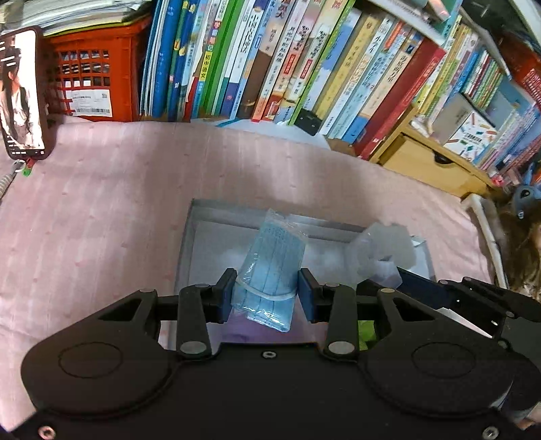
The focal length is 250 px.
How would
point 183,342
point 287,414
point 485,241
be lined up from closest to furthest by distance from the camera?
point 287,414 < point 183,342 < point 485,241

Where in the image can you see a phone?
(22, 91)

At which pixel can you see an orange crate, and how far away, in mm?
(91, 74), 203 mm

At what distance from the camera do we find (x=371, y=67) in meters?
0.289

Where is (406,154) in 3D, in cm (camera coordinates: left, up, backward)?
(-22.5, 9.7, -36.3)

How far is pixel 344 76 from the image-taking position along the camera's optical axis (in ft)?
1.030

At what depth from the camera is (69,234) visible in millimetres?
184

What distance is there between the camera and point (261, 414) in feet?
0.127

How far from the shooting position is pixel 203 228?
0.233m

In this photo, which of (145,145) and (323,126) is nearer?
(145,145)

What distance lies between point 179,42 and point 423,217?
437mm

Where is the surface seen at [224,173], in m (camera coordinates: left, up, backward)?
(0.052, 0.046, -0.283)

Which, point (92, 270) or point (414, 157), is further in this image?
point (414, 157)

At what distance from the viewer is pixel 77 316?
153mm

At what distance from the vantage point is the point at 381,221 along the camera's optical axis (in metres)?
0.328

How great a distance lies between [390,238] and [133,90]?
33.0 centimetres

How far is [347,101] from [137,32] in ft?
0.986

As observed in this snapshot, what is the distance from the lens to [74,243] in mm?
182

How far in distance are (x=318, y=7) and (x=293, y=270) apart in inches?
11.11

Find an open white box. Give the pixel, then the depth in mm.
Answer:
[189,237], 211 mm
